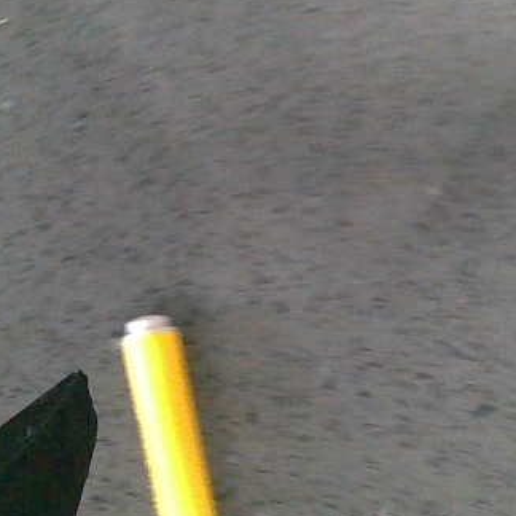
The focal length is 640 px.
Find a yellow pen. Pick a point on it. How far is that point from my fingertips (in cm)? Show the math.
Where the fingertips would meet: pixel (340, 395), depth ≈ 10.0 cm
Yellow pen: pixel (153, 344), depth ≈ 18.8 cm
Ahead = object depth − fingertip depth = 18.8 − 10.0 = 8.8 cm
Right of the fingertips ≈ -4.8 cm
Down from the fingertips ≈ 0.5 cm
Straight-line distance = √(ahead² + right² + down²) = √(8.8² + (-4.8)² + 0.5²) = 10.0 cm
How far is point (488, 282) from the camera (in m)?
0.20
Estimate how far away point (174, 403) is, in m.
0.19
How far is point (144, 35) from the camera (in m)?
0.22
